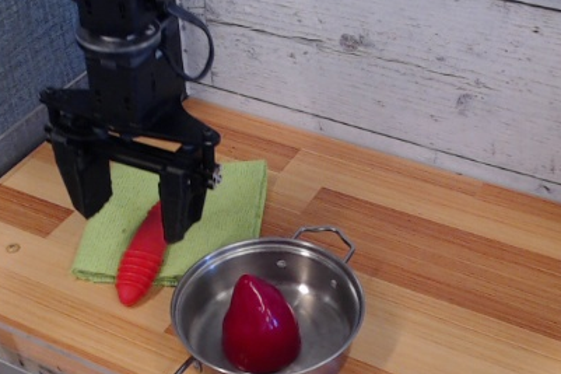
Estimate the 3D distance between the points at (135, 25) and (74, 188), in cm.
10.8
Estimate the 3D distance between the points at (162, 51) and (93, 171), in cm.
8.5
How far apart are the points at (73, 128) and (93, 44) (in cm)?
6.7
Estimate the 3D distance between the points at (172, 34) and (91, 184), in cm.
9.8
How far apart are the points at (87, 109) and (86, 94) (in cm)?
1.6
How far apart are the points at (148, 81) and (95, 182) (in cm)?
8.2
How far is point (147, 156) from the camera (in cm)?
43.8
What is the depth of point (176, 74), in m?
0.440
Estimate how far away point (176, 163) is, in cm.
42.7
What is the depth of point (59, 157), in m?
0.451
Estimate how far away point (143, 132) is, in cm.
42.2
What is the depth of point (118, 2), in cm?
38.2
